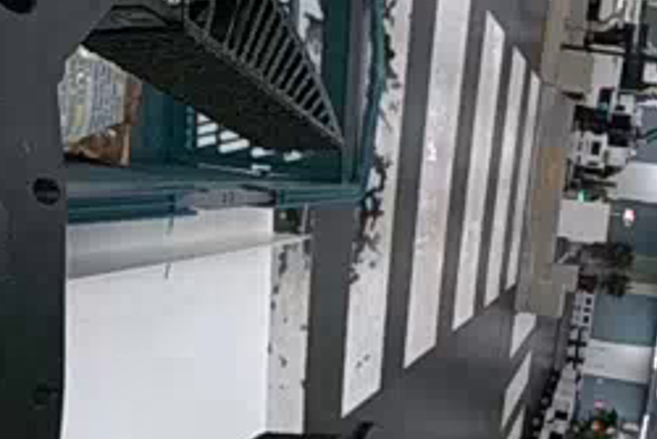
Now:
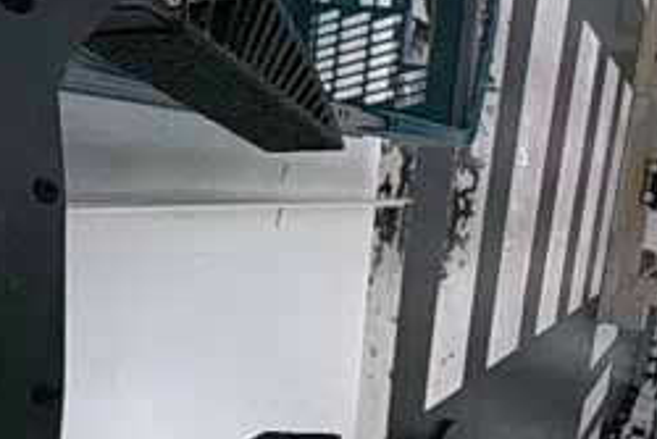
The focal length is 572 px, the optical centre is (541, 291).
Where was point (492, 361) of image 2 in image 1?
[410, 359]
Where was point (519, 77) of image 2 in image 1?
[422, 72]
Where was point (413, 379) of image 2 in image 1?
[328, 386]
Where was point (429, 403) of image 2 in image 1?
[346, 408]
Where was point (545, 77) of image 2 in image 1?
[450, 71]
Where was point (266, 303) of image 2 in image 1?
[160, 356]
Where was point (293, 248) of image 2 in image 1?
[185, 297]
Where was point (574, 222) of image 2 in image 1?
[487, 214]
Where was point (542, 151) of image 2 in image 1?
[451, 145]
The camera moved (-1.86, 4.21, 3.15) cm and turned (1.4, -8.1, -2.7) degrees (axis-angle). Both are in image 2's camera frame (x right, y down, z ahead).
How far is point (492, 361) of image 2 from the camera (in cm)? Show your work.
Same point in image 1: (410, 359)
Lens distortion: small
Without the rotation = (410, 359) rotated by (-1.4, 8.1, 2.7) degrees = (489, 367)
Shift in y = 367 − 361 = 6 px, too small to triangulate
Depth ≈ 339.2 cm
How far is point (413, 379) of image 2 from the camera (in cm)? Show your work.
Same point in image 1: (328, 386)
Lens distortion: small
Without the rotation = (328, 386) rotated by (-1.4, 8.1, 2.7) degrees = (411, 388)
Shift in y = 388 − 379 = 9 px, too small to triangulate
Depth ≈ 245.5 cm
